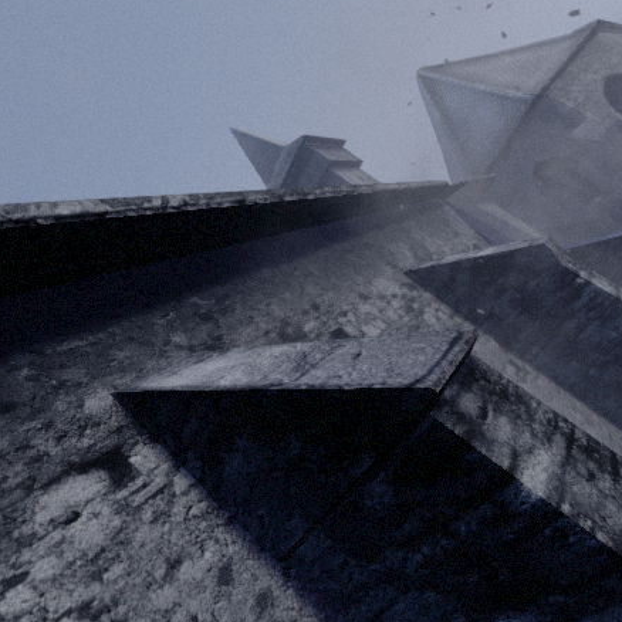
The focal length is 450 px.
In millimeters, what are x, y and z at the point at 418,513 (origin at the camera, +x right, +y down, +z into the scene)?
(396, 763, 1662)

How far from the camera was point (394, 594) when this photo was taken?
1821mm

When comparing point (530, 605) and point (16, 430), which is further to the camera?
point (16, 430)

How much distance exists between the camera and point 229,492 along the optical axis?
6.93 feet

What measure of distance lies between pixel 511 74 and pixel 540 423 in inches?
672

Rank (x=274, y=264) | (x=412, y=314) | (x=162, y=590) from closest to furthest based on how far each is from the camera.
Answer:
(x=162, y=590) → (x=274, y=264) → (x=412, y=314)

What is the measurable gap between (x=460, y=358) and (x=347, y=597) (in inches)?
47.4

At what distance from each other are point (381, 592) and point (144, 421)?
1.42 m

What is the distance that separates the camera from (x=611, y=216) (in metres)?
15.2

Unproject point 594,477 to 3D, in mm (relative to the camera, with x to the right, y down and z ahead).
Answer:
(1007, 608, 1665)

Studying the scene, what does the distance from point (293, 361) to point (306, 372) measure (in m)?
0.24

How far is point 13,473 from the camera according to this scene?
1.82 meters

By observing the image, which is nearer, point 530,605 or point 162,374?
point 530,605

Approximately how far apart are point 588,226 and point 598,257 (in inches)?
265

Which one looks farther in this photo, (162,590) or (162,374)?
(162,374)

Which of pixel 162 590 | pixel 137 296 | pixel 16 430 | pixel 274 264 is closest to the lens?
pixel 162 590

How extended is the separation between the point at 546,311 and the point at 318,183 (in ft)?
57.3

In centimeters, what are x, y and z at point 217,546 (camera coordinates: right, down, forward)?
(-44, 111, 200)

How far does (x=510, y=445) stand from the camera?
1.60 metres

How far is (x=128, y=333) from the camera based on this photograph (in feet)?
9.33

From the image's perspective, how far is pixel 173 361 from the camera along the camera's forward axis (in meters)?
2.83

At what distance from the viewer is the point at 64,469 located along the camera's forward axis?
6.37 feet

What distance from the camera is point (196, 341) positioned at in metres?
3.09
